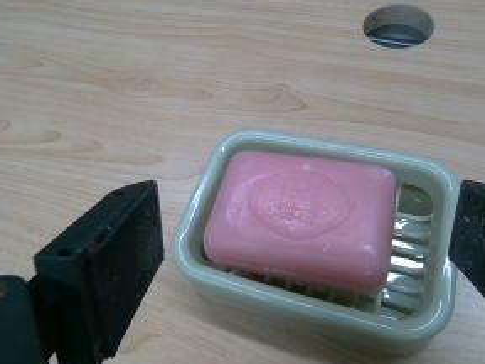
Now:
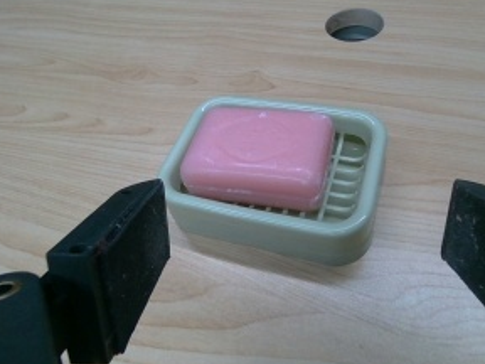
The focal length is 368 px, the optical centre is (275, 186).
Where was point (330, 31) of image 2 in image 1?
[367, 31]
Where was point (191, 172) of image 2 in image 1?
[218, 245]
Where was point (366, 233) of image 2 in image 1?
[438, 332]
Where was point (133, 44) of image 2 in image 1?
[134, 44]
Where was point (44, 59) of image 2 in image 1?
[30, 61]
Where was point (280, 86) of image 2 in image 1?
[312, 106]
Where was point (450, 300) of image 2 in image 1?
out of view
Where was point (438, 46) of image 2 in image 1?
out of view
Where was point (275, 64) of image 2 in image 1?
[305, 76]
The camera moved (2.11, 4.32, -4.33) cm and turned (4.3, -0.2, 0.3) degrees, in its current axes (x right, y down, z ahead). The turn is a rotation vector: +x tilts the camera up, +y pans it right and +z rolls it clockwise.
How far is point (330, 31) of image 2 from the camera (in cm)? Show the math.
Match in image 1: (367, 31)
Lens distortion: small
With the camera's turn undone = (367, 31) rotated by (-4.3, 0.2, -0.3) degrees = (365, 62)
Shift in x = 365 − 330 = 35 px
Pixels from centre = 365 − 275 = 90 px
Depth = (focal length × move right − pixels from centre × move ahead) / shift = (368 × 2.11 − 90 × (-4.33)) / 35 = (776.48 − (-389.7)) / 35 = 1166.18 / 35 = 33.3 cm
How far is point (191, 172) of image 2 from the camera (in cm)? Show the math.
Match in image 1: (218, 245)
Lens distortion: small
With the camera's turn undone = (218, 245) rotated by (-4.3, 0.2, -0.3) degrees = (219, 274)
Shift in y = 274 − 172 = 102 px
Pixels from centre = 274 − 186 = 88 px
Depth = (focal length × move down − pixels from centre × move ahead) / shift = (368 × 4.32 − 88 × (-4.33)) / 102 = (1589.76 − (-381.04)) / 102 = 1970.8 / 102 = 19.3 cm
